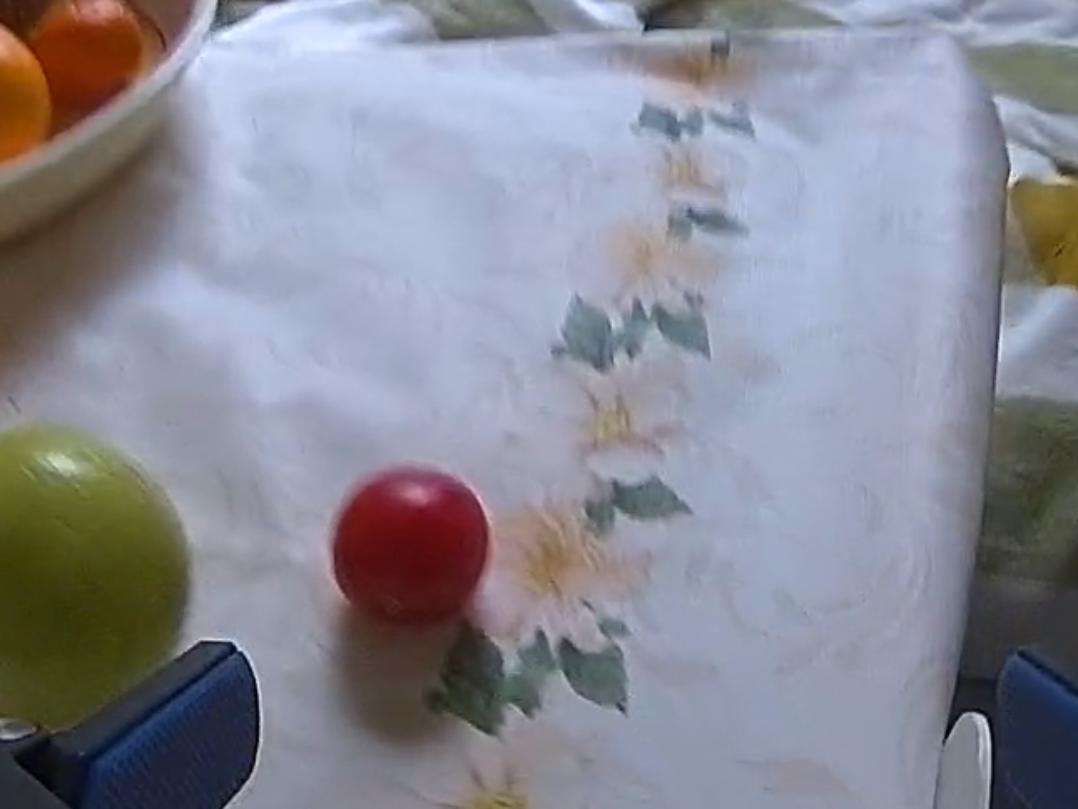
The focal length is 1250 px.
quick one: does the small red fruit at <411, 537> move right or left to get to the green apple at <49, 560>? Left
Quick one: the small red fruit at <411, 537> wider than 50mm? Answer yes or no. No
